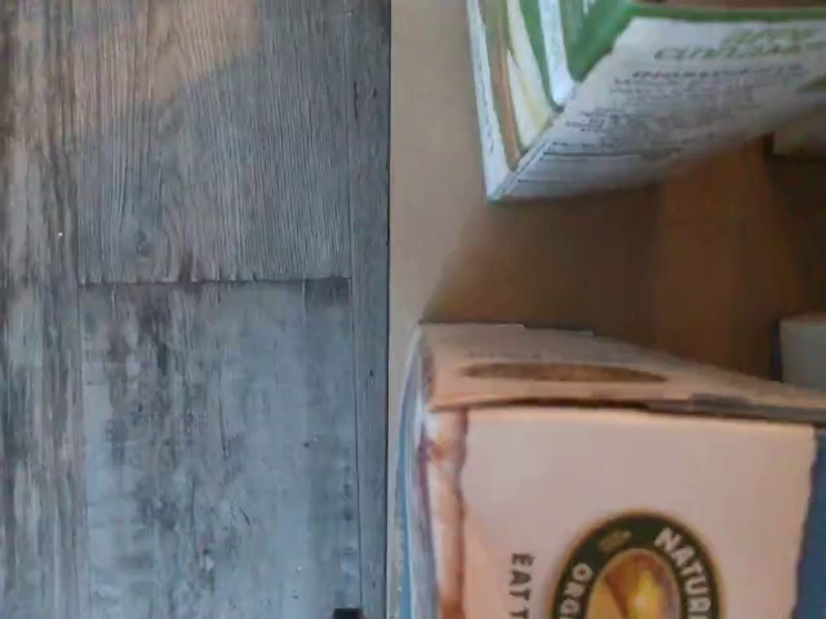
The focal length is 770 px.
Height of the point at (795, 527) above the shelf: 7.8 in.
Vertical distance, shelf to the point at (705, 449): 7.8 in.
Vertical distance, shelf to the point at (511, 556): 7.8 in.
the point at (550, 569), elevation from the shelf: 7.8 in.
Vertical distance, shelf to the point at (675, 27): 7.7 in.
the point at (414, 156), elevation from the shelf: 0.0 in.
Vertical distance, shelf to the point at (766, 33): 7.6 in.
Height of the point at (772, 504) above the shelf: 7.8 in.
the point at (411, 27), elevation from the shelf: 0.0 in.
